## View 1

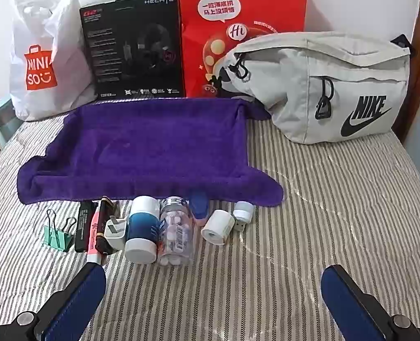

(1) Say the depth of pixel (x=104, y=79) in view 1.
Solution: 51.3 cm.
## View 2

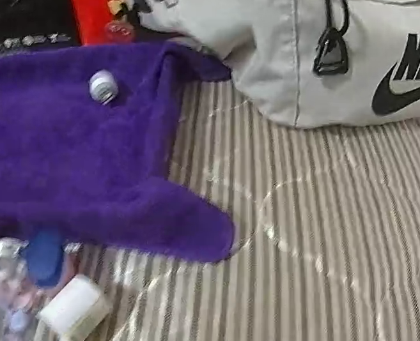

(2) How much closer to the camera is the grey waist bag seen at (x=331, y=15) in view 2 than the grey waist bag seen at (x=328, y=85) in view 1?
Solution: 7.8 cm.
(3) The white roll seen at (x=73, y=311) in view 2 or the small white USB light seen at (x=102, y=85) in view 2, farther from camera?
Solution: The small white USB light.
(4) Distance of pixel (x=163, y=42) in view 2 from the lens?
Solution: 35.3 cm.
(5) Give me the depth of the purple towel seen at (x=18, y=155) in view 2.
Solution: 30.1 cm.
